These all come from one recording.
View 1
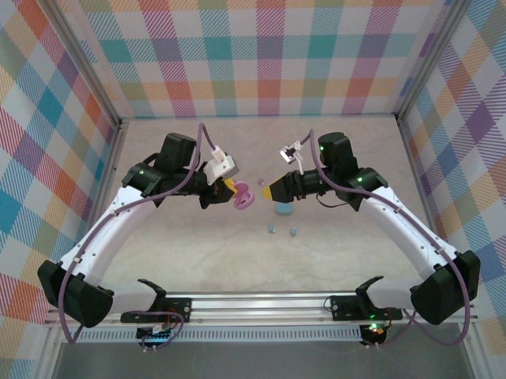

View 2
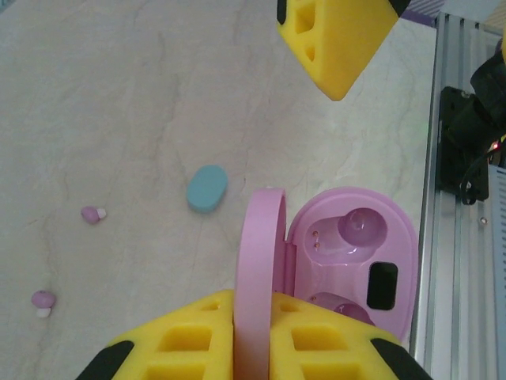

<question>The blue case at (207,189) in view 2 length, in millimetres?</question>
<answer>about 61 millimetres</answer>
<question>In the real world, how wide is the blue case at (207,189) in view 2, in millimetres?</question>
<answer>about 44 millimetres</answer>
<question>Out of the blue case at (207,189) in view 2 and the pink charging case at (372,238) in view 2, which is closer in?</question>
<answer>the pink charging case</answer>
